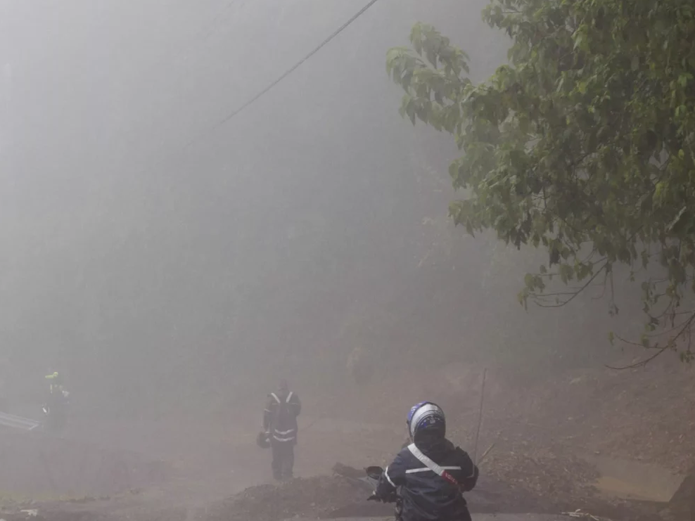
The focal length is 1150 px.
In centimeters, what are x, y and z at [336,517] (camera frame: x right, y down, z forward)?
(-18, 373, 1671)

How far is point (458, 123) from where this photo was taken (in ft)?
43.5

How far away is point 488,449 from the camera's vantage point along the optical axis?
2255 cm

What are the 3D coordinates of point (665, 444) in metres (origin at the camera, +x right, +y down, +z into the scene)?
(5.78, 3.41, 22.23)

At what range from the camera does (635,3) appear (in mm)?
8235

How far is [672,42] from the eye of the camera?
8.00 metres

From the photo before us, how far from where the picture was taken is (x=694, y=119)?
26.8 ft

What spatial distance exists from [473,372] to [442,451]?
67.1 ft

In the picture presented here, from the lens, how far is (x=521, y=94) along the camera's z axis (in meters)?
10.8

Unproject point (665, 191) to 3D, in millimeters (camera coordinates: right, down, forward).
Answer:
(2266, -488, 8840)

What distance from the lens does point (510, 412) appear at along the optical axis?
26993 millimetres

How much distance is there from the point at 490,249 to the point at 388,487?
71.4ft

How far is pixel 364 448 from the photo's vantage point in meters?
25.8

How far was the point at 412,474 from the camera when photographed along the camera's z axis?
8.87 m

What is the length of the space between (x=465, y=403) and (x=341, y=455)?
383 cm

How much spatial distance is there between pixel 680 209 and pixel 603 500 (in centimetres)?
870
